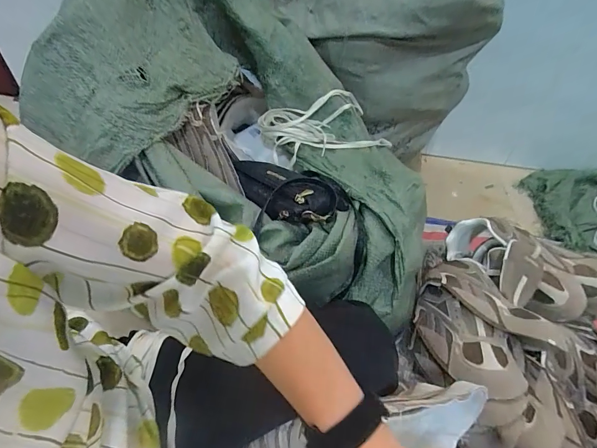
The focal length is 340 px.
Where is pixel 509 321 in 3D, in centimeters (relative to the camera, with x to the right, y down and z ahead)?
(33.3, 15.4, 54.2)

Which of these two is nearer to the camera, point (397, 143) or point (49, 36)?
point (49, 36)

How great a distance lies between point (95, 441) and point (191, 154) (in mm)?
376

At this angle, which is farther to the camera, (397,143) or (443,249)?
(397,143)

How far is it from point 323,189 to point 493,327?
0.354 meters

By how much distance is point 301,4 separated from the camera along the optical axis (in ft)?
2.237

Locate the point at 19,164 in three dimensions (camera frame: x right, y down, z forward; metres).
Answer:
(-0.142, -0.030, 0.174)

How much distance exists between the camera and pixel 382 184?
571 mm

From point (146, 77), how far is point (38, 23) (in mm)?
1103

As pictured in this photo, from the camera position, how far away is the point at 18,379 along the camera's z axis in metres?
0.209

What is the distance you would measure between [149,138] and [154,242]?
0.310 m

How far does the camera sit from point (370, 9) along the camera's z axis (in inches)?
23.27

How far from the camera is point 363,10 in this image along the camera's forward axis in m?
0.600

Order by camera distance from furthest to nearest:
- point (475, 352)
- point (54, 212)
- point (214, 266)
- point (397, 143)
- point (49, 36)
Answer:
point (397, 143)
point (475, 352)
point (49, 36)
point (214, 266)
point (54, 212)

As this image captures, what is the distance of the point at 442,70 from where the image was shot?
2.401ft

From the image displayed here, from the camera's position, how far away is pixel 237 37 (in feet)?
1.991

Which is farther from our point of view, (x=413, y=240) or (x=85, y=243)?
(x=413, y=240)

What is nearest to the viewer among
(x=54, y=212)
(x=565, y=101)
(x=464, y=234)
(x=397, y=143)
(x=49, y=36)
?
(x=54, y=212)

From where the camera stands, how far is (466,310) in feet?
1.883

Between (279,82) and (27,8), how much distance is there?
1.181 metres

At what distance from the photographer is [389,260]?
531 millimetres

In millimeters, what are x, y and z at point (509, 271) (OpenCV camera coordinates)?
(361, 81, 586)

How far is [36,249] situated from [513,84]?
1.407 metres
